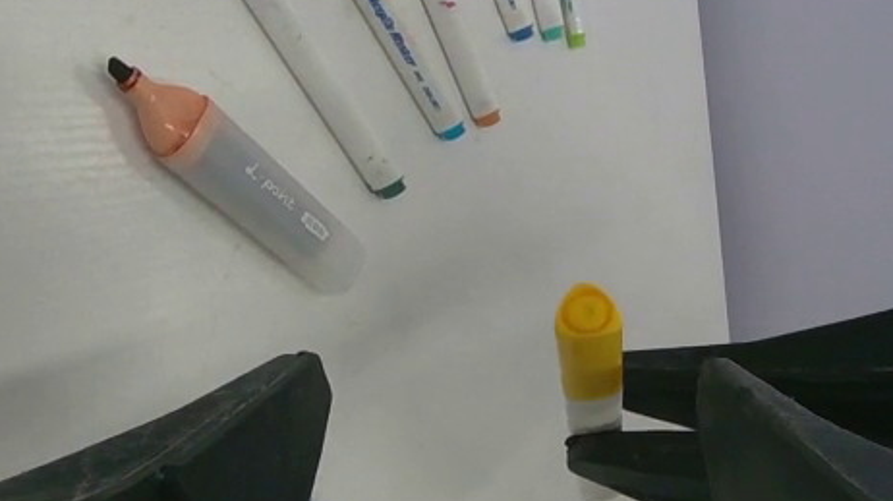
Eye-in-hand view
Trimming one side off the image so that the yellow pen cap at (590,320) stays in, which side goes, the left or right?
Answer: left
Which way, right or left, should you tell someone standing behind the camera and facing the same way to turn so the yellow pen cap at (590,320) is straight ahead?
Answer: right
